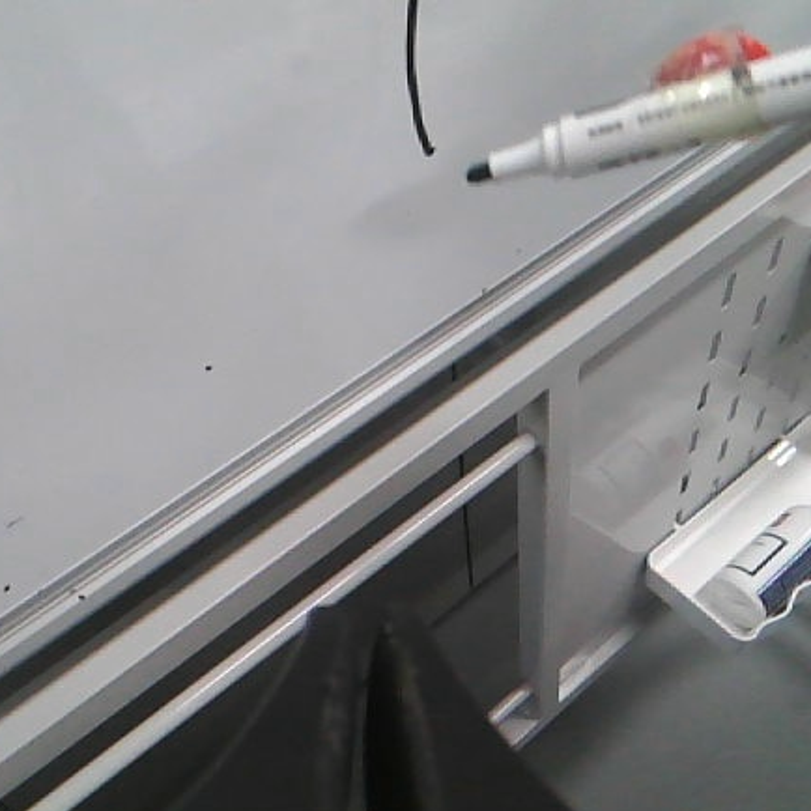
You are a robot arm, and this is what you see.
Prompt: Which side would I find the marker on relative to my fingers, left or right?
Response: Right.

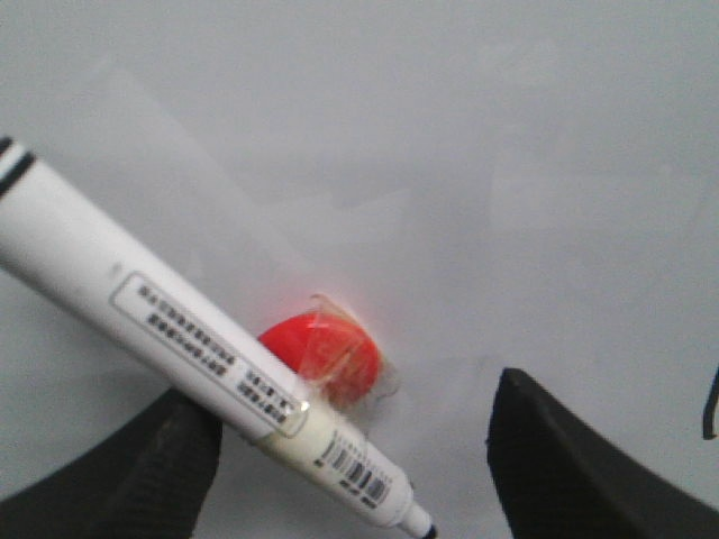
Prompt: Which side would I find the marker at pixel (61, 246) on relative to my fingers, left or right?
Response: Left.

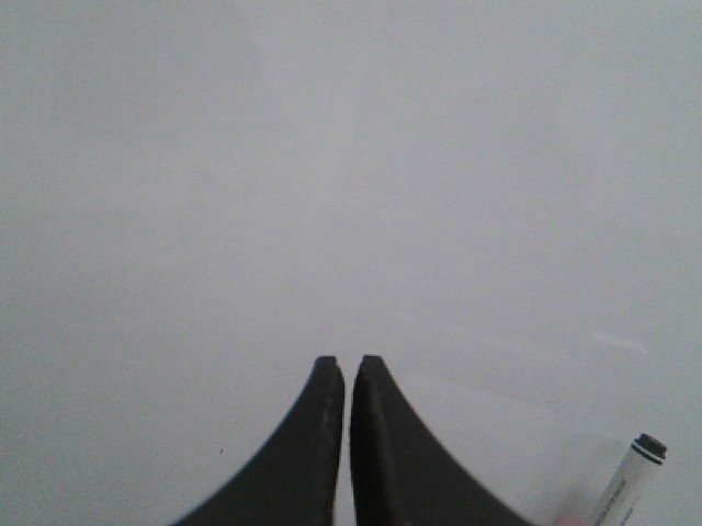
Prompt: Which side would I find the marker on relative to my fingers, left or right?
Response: Right.

